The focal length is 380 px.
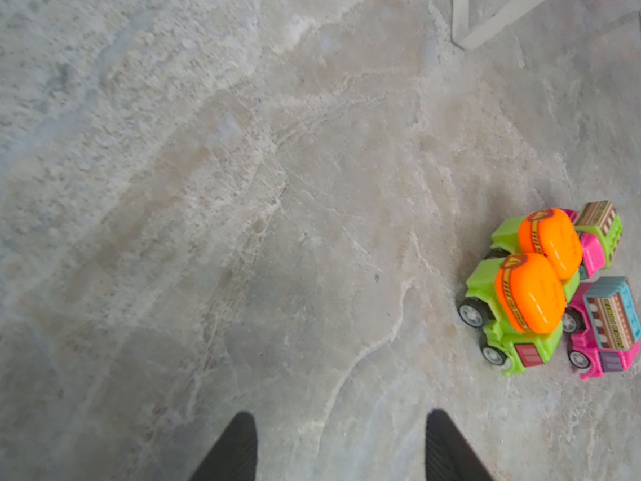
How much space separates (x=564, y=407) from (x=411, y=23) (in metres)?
0.211

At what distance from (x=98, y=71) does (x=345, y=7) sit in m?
0.106

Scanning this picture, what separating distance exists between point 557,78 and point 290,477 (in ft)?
0.941

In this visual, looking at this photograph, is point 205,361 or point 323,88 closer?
point 205,361

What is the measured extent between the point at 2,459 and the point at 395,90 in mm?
175

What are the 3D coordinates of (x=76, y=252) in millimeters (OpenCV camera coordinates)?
(-65, 2, 107)

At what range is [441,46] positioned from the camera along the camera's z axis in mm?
196

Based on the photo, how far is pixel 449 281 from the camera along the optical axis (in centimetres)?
17.6

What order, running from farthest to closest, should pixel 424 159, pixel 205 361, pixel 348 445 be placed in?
pixel 424 159
pixel 348 445
pixel 205 361

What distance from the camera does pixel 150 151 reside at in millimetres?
118

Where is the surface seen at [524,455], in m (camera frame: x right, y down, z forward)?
(0.100, 0.097, 0.187)

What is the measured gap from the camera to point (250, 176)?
0.133 metres

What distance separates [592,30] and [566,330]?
0.837 feet

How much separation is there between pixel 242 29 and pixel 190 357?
108 millimetres

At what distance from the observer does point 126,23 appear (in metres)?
0.119

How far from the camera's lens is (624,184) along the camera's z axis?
11.49 inches

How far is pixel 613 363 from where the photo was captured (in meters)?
0.200

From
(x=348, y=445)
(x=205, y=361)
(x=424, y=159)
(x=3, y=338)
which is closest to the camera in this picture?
(x=3, y=338)

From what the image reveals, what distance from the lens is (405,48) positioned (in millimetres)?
181

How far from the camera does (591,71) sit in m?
0.289

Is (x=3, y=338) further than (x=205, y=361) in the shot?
No

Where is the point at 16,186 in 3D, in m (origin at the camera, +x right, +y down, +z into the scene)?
(-0.078, -0.014, 0.102)

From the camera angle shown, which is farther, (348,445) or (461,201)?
(461,201)
